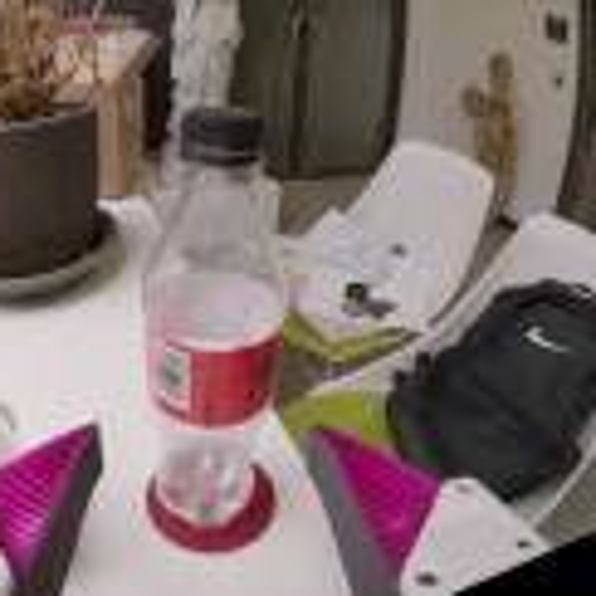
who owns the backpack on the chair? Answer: can't tell from the photo
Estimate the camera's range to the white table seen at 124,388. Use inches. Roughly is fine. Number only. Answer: 14
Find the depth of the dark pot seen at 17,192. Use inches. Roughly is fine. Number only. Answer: 14
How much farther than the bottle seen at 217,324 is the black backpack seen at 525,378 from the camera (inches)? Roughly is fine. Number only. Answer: 18
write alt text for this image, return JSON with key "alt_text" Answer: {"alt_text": "A clear plastic bottle with a red label on a white table between two magenta-lined gripper fingers, with a potted plant and white chairs nearby"}
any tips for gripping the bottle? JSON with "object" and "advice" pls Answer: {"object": "bottle", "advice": "Close gently around the body, since thin plastic can buckle, and keep it upright while lifting"}
